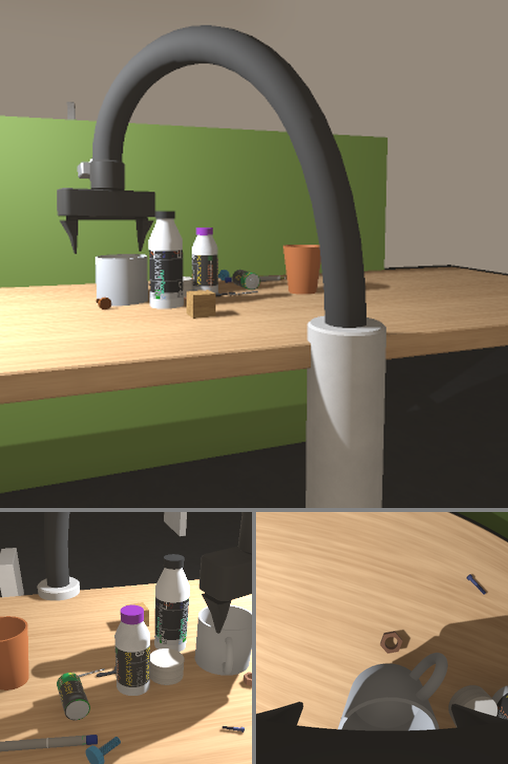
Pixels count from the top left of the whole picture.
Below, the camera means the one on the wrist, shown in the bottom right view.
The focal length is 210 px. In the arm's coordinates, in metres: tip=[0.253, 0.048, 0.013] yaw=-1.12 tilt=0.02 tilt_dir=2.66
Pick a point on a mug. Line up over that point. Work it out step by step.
Mug: pixel (394, 688)
Where the gripper would land: (379, 670)
Error right in the image ≈ 0.013 m
Error up in the image ≈ 0.006 m (measured in the arm's xy plane; from this camera angle, the point appears below the landing spot)
Image right, in the arm's axes = (cos(yaw), sin(yaw)) = (cos(-1.12), sin(-1.12)) = (0.436, -0.900)
Image up, in the arm's axes = (-sin(yaw), cos(yaw)) = (0.900, 0.436)
Move = error right × image right + error up × image up = 0.013 × (0.436, -0.900) + 0.006 × (0.900, 0.436) = (0.011, -0.009) m
New position = tip + move = (0.253, 0.048) + (0.011, -0.009) = (0.264, 0.039) m
Length of the move = √(0.011² + (-0.009)²) = 0.014 m
Lined up to begin with (within 0.02 m)? 0.014 < 0.02, so yes
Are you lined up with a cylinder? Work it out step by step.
Cylinder: pixel (474, 700)
Where the gripper would land: (379, 670)
Error right in the image ≈ 0.099 m
Error up in the image ≈ -0.023 m
Image right, in the arm's axes = (cos(yaw), sin(yaw)) = (cos(-1.12), sin(-1.12)) = (0.436, -0.900)
Image up, in the arm's axes = (-sin(yaw), cos(yaw)) = (0.900, 0.436)
Move = error right × image right + error up × image up = 0.099 × (0.436, -0.900) + (-0.023) × (0.900, 0.436) = (0.022, -0.099) m
New position = tip + move = (0.253, 0.048) + (0.022, -0.099) = (0.275, -0.051) m
Length of the move = √(0.022² + (-0.099)²) = 0.101 m
Lined up (within 0.02 m)? 0.101 ≥ 0.02, so no
